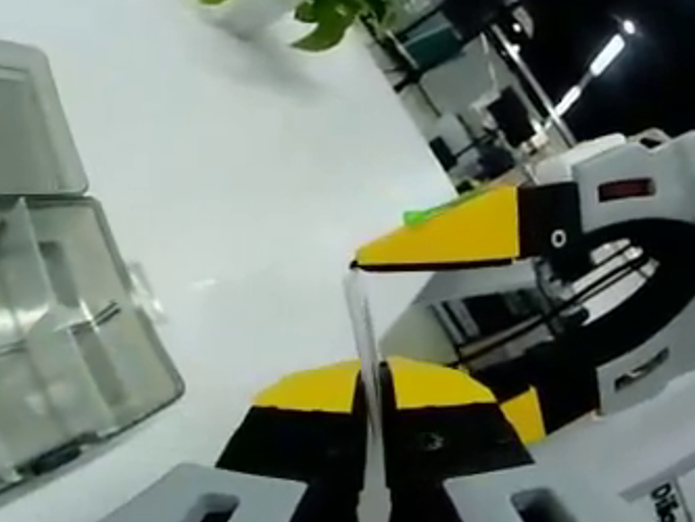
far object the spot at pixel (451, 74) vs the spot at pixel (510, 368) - the spot at pixel (451, 74)
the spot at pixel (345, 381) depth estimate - 10.2 cm
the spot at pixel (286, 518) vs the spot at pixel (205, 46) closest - the spot at pixel (286, 518)
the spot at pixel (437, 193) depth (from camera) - 131.7 cm
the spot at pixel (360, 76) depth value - 126.6 cm
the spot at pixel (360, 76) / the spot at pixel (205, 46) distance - 86.5 cm
